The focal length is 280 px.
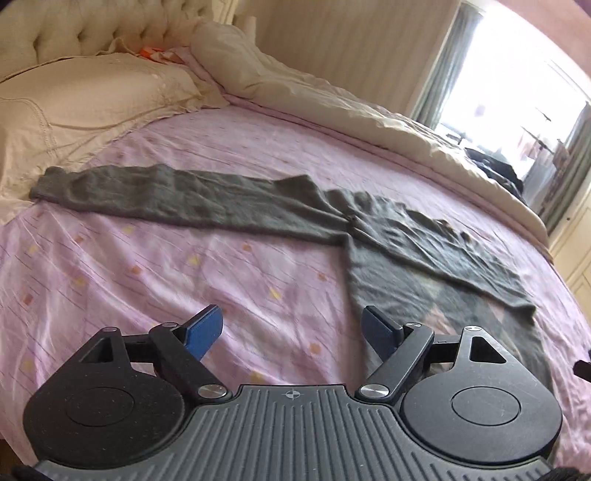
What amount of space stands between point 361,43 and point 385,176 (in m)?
1.85

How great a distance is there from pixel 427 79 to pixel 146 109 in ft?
6.73

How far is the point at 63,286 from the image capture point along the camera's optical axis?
0.556 feet

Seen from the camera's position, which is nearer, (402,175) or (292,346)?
(292,346)

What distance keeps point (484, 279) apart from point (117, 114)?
0.72 m

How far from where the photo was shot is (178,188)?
0.31 meters

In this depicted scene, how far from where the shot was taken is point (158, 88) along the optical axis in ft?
1.61

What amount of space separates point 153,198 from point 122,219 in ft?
0.15

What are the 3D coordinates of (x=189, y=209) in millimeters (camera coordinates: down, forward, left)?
(-41, 289, 114)

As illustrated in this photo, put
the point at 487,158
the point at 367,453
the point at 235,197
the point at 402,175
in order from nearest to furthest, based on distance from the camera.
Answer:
the point at 367,453
the point at 235,197
the point at 402,175
the point at 487,158

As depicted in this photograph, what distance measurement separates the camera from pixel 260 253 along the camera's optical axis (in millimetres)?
281

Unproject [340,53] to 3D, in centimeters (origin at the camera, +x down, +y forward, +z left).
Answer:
(-157.5, 181.2, -39.7)

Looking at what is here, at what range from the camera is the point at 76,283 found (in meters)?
0.18

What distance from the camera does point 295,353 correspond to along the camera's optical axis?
0.21 metres

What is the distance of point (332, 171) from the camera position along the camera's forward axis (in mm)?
512

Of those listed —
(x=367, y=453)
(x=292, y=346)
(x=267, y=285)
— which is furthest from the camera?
(x=267, y=285)

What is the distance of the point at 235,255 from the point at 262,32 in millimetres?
2460

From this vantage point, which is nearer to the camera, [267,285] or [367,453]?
[367,453]

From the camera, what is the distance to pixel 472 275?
36.9 cm

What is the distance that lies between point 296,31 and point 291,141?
203.6cm

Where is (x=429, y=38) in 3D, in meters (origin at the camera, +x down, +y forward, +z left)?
(-1.603, 1.461, -1.056)

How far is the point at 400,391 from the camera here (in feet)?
0.20

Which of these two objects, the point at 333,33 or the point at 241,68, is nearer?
the point at 241,68
